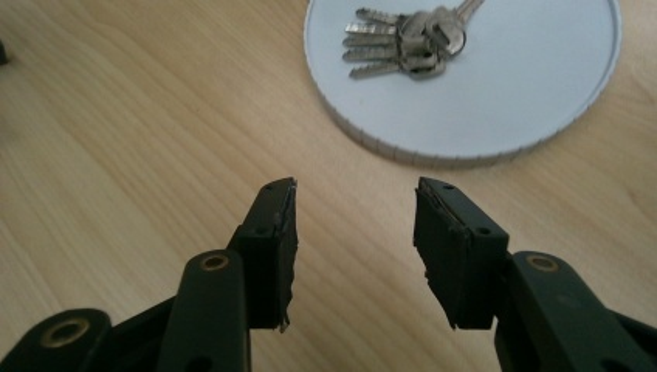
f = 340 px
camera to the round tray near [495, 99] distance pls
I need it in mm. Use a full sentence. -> The depth of the round tray near [495, 99] is 173 mm.
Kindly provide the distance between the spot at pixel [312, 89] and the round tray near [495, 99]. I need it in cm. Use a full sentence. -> Measured point to point, the spot at pixel [312, 89] and the round tray near [495, 99] are 10.2 cm apart.
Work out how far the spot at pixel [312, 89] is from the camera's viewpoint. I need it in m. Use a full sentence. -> The spot at pixel [312, 89] is at a depth of 0.204 m.
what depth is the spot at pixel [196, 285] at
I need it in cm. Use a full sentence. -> The camera sees the spot at pixel [196, 285] at a depth of 6.2 cm.
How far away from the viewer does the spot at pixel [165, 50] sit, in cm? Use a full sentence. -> The camera sees the spot at pixel [165, 50] at a depth of 23.1 cm.
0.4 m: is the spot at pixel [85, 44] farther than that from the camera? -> Nope
